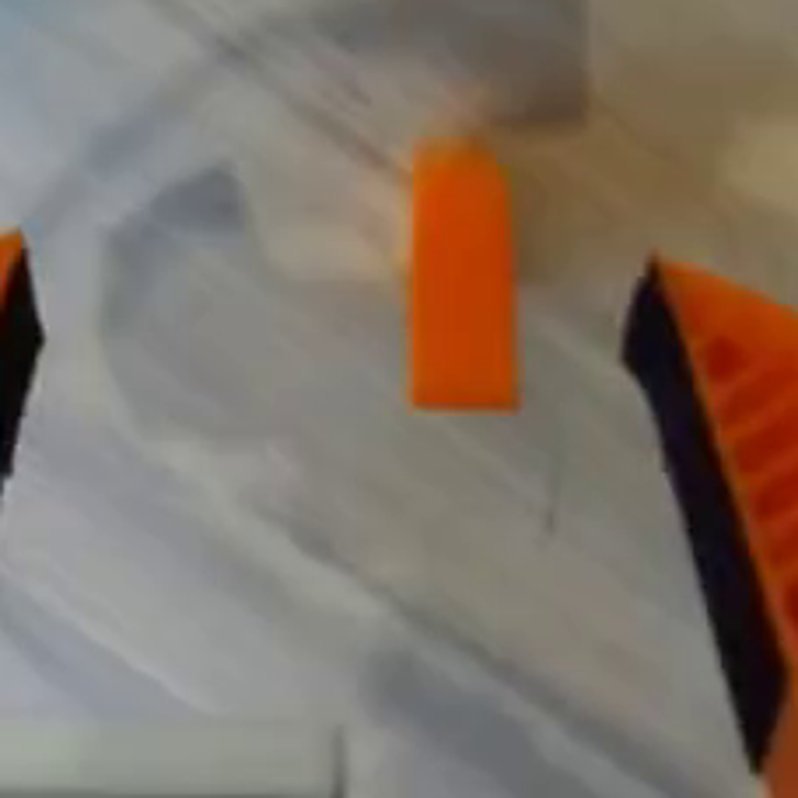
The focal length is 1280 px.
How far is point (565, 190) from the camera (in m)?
0.312
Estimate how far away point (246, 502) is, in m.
0.332
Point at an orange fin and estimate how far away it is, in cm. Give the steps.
Position in the image: (460, 278)
Edges: (407, 277), (515, 273)
Size in the image = sqrt((515 - 407)^2 + (277 - 273)^2) = 108 px
True size ≈ 2.1 cm
Distance from the camera = focal length * true size / size in the image = 1280 * 2.1 / 108 = 24.9 cm
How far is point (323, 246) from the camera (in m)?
0.318
